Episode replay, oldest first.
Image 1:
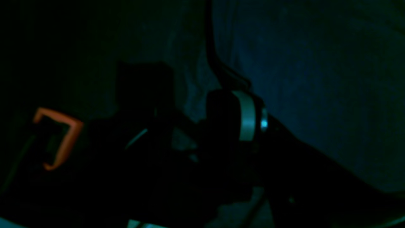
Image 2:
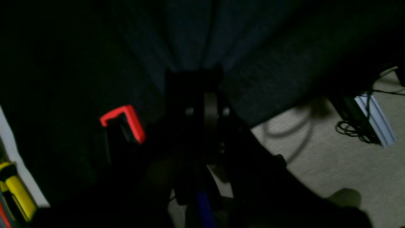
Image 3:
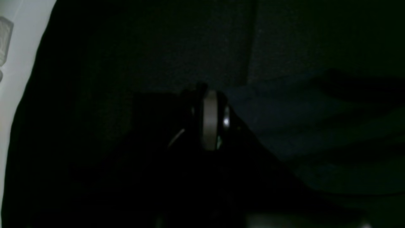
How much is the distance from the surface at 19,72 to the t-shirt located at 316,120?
Around 29.9 centimetres.

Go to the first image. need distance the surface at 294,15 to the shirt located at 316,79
6.1 centimetres

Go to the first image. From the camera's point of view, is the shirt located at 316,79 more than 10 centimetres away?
Yep.

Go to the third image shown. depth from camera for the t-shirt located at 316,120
Around 16.3 centimetres.

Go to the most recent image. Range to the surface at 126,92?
16.5 centimetres from the camera.

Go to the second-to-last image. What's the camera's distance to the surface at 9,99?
The camera is 16.4 centimetres from the surface at 9,99.

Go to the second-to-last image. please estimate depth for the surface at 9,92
It's roughly 16.2 centimetres from the lens.

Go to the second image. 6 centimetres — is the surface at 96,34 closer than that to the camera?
Nope.

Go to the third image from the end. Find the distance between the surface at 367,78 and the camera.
Its depth is about 15.2 centimetres.

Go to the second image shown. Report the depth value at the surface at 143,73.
The surface at 143,73 sits about 13.5 centimetres away.

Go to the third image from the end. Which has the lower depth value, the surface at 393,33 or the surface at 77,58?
I'd say the surface at 77,58.

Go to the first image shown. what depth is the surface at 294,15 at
It's 15.3 centimetres away.

